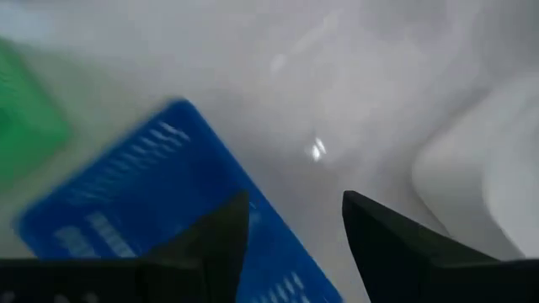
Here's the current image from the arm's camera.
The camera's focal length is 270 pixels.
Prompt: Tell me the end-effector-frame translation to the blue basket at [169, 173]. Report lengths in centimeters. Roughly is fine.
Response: 9 cm left, then 3 cm down, then 9 cm forward

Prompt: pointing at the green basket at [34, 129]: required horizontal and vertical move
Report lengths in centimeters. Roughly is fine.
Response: 17 cm left, then 1 cm up

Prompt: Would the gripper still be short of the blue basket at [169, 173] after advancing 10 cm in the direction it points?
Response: no

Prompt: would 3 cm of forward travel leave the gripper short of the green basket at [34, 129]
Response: yes

